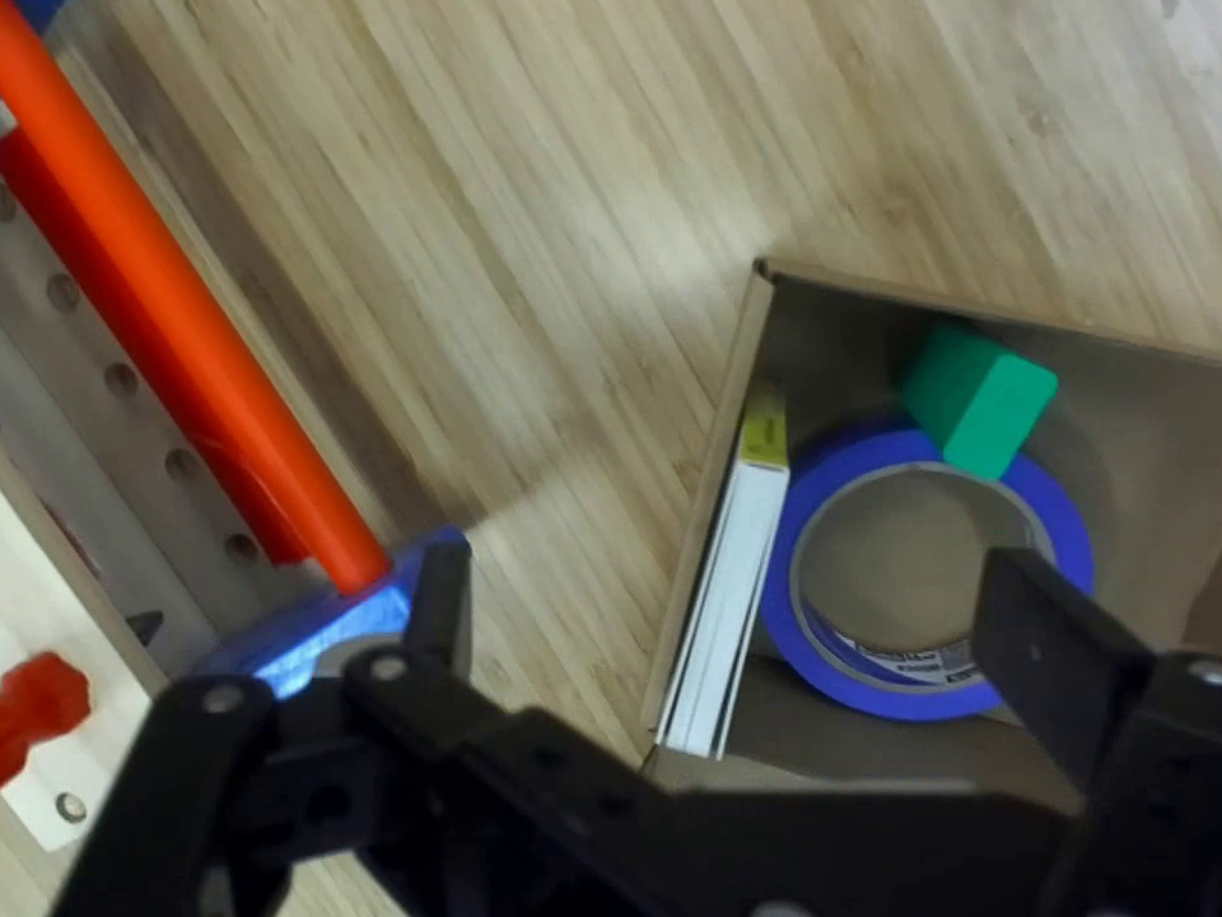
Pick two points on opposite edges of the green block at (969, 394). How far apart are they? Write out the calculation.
Real size ≈ 2.9 cm
Edge pixels: (936, 449), (1000, 344)
Size in pixels = sqrt((1000 - 936)^2 + (449 - 344)^2) = 123 px
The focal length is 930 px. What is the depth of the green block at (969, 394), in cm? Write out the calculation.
Depth = focal length * real size / size in pixels = 930 * 2.9 / 123 = 21.9 cm
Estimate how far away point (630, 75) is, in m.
0.31
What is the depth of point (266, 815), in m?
0.11
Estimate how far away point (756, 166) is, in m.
0.31
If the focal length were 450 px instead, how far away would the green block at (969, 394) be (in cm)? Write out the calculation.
Depth = focal length * real size / size in pixels = 450 * 2.9 / 123 = 10.6 cm
